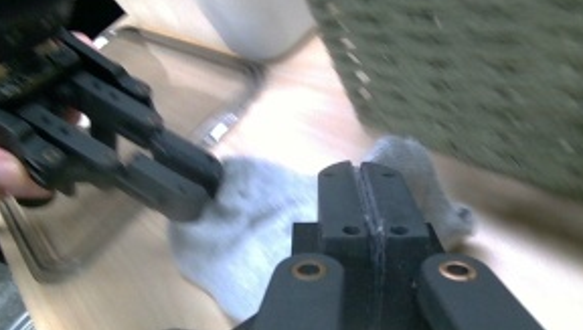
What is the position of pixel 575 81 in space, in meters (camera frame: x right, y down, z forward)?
(0.086, -0.025, 0.127)

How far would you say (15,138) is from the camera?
19.4 cm

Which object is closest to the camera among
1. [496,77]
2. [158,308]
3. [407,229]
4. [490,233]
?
[407,229]

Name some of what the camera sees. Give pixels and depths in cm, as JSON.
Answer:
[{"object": "green wicker basket", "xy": [547, 51], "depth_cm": 12.7}, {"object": "grey sock", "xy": [241, 223], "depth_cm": 20.3}]

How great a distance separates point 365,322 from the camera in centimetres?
8.0

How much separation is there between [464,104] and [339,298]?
0.13 meters

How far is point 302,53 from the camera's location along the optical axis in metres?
0.32

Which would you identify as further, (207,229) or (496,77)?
(207,229)

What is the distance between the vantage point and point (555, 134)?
147 millimetres

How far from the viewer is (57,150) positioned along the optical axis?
198 mm

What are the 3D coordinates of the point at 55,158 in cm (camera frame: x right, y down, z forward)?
(-10.1, -0.3, 19.4)

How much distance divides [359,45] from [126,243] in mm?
178

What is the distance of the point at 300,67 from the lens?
0.31 m

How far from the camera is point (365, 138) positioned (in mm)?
236

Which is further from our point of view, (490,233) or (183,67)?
(183,67)

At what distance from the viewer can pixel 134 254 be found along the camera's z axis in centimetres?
25.6

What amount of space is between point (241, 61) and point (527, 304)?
0.26 metres

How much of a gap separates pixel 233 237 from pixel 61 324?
12.1cm
